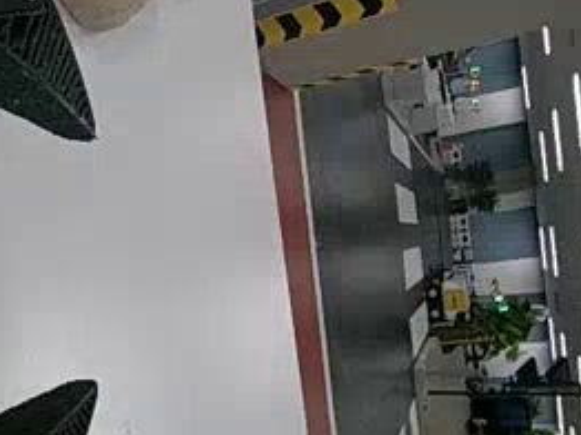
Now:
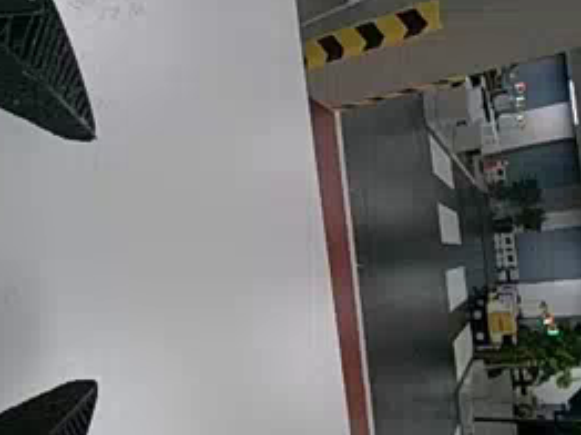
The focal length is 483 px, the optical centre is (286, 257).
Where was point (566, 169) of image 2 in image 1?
[518, 152]
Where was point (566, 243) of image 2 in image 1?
[517, 223]
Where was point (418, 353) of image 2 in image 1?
[375, 331]
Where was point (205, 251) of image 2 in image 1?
[157, 217]
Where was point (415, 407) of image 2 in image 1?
[373, 382]
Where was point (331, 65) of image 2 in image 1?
[289, 43]
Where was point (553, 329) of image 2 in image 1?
[503, 306]
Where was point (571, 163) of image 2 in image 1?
[522, 146]
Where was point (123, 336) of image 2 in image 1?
[78, 293]
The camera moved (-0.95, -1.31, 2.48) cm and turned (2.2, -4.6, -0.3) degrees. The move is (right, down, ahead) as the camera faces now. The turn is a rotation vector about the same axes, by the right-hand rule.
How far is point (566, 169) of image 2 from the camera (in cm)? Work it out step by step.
Same point in image 1: (518, 152)
Lens distortion: small
Without the rotation = (518, 152) rotated by (-2.2, 4.6, 0.3) degrees = (566, 169)
Parallax in x = 566 − 566 = 0 px, too small to triangulate
Depth ≈ 1180.4 cm
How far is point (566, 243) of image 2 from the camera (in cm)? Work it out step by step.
Same point in image 1: (517, 223)
Lens distortion: small
Without the rotation = (517, 223) rotated by (-2.2, 4.6, 0.3) degrees = (566, 242)
Parallax in y = 242 − 243 = -1 px, too small to triangulate
Depth ≈ 1236.4 cm
